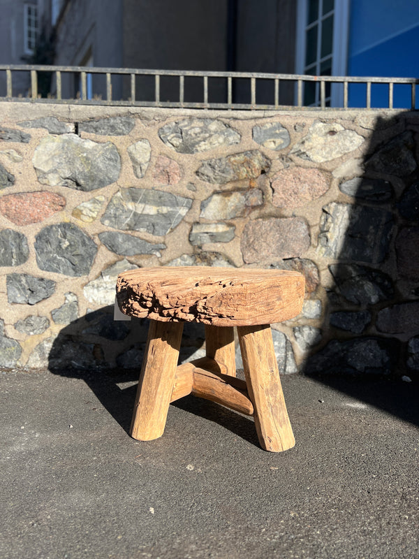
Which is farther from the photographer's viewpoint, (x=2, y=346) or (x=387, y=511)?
(x=2, y=346)

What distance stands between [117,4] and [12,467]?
5.48 m

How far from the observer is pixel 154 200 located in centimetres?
255

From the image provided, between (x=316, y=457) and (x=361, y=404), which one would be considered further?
(x=361, y=404)

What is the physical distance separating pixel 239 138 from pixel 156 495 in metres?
1.79

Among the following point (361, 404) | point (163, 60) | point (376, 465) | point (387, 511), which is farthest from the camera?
point (163, 60)

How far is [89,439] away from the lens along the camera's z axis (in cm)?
184

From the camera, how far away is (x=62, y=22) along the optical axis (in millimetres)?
8992

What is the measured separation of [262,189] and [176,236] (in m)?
0.52

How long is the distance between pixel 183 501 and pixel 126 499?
173 mm

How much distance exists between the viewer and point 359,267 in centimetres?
259

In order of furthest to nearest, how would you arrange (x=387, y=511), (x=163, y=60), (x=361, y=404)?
(x=163, y=60) → (x=361, y=404) → (x=387, y=511)

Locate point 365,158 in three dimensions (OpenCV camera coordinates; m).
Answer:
(0.83, -0.64, 2.55)

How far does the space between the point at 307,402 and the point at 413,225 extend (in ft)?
3.61

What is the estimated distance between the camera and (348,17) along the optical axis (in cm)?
426

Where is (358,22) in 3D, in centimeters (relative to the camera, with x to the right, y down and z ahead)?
(129, -222, 416)

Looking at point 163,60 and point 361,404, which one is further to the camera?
point 163,60

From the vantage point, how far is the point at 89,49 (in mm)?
6980

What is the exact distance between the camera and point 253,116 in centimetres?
254

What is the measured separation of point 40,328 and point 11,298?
0.71 feet

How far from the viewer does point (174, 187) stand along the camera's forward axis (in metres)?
2.55

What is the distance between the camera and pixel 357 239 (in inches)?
102

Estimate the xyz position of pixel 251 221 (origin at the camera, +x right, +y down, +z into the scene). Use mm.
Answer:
(223, -309, 2576)
